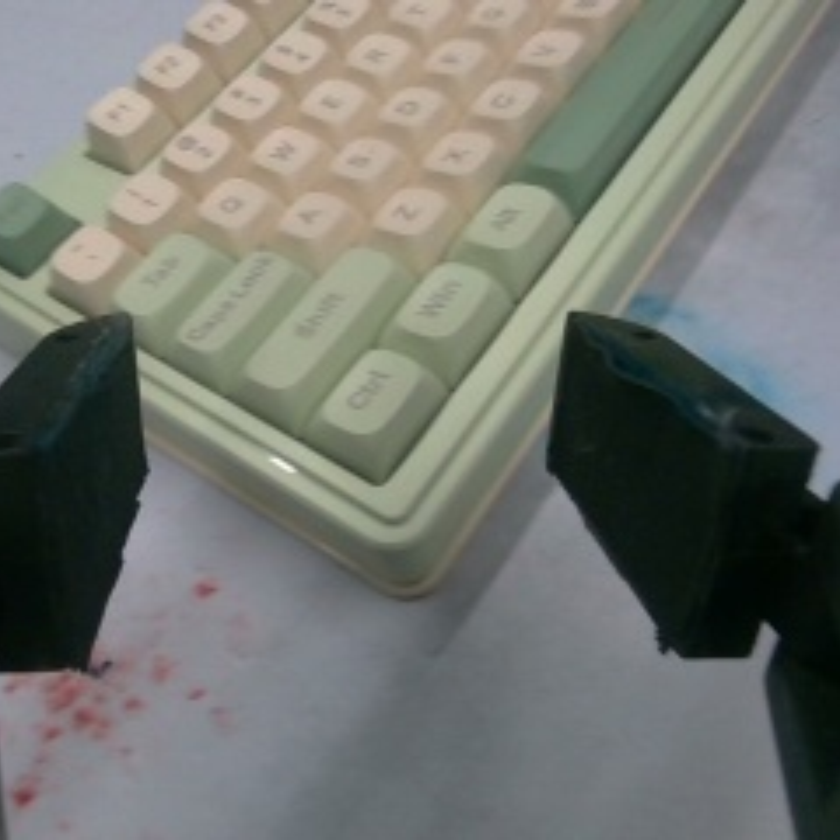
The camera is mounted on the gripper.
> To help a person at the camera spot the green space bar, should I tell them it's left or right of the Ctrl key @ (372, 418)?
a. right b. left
a
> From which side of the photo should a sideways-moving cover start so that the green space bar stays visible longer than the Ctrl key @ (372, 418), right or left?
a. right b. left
b
